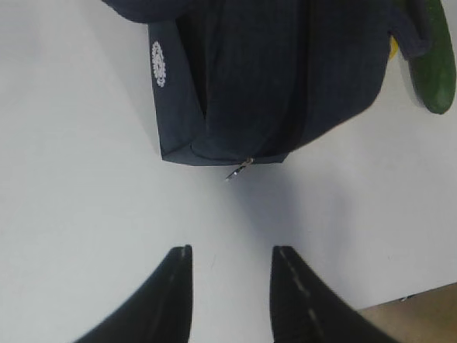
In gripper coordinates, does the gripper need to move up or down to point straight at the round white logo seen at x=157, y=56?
up
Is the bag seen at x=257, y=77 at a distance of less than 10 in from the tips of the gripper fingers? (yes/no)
yes
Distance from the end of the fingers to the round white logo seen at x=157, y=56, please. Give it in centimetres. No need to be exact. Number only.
23
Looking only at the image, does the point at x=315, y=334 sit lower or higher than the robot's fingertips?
lower
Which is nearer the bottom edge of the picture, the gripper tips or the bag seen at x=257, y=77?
the gripper tips
